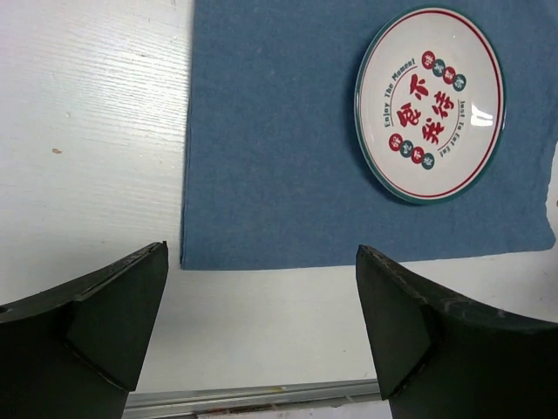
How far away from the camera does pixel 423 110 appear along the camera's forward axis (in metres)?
0.366

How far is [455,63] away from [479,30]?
0.131ft

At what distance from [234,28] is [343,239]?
0.733 ft

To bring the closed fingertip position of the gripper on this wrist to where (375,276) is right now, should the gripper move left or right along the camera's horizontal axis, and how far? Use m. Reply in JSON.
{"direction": "right", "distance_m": 0.041}

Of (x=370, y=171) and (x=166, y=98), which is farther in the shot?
(x=370, y=171)

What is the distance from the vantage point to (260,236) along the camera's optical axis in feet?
1.064

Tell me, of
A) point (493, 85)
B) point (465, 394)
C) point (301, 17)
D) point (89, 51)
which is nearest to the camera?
point (465, 394)

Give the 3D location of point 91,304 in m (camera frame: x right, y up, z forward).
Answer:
(-0.048, -0.024, 0.090)

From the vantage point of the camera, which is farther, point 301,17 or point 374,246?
point 374,246

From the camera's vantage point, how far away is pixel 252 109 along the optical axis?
0.306 meters

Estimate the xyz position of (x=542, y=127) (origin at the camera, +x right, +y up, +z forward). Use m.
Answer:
(0.347, 0.110, 0.434)

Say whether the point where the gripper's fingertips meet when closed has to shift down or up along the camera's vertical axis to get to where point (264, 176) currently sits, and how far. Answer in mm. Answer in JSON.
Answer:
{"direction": "up", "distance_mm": 50}

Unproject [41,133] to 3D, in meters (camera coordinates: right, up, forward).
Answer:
(-0.176, 0.061, 0.257)

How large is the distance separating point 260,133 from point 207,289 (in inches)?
5.92

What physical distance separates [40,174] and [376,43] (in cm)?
31.1

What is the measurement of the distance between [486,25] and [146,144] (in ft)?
1.286

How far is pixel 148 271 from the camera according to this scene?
12.9 centimetres

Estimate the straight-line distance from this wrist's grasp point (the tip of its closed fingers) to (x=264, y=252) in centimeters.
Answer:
18.0

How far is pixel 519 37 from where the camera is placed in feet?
1.316

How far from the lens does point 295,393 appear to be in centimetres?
36.5

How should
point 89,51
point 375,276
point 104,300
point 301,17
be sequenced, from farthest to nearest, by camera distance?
point 301,17, point 89,51, point 375,276, point 104,300

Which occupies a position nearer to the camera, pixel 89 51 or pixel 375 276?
pixel 375 276

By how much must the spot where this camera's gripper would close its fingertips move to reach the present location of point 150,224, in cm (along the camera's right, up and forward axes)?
(-9.9, 0.7, 14.3)

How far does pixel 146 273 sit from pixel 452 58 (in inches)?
15.48

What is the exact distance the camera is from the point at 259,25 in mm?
298

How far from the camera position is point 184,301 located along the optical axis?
1.020ft

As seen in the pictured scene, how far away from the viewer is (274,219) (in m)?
0.327
